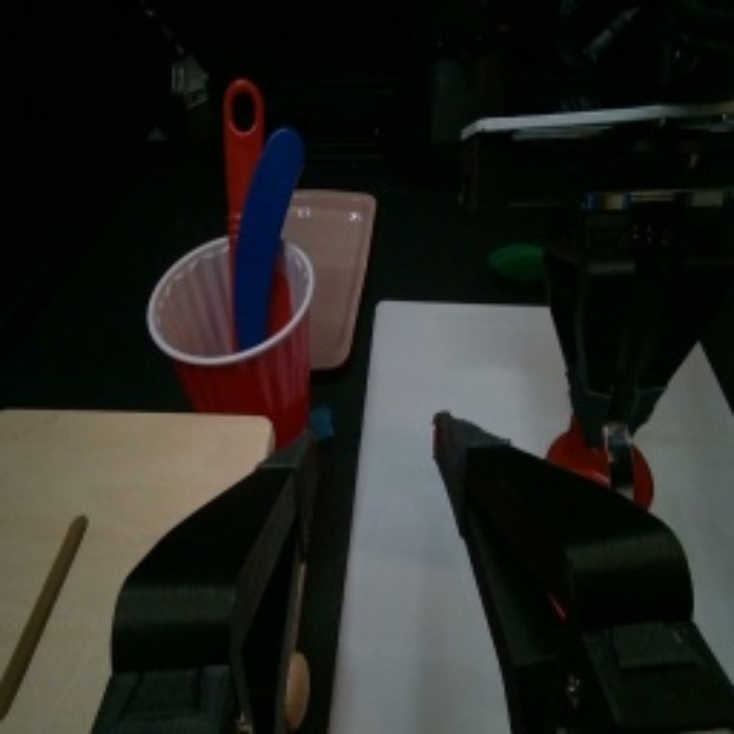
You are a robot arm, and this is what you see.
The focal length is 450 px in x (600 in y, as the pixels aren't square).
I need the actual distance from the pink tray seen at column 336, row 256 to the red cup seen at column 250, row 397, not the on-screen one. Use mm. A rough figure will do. 230mm
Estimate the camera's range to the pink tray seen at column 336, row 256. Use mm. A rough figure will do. 450mm
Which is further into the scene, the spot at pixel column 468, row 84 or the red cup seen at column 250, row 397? The spot at pixel column 468, row 84
